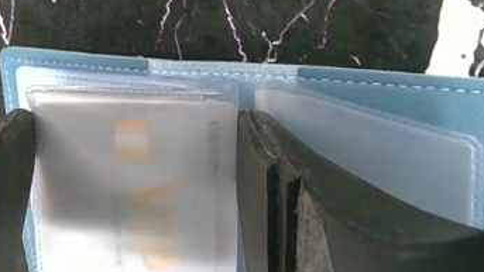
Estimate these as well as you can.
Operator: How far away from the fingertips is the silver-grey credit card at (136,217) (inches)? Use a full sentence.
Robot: Right now, the silver-grey credit card at (136,217) is 1.1 inches from the gripper tips.
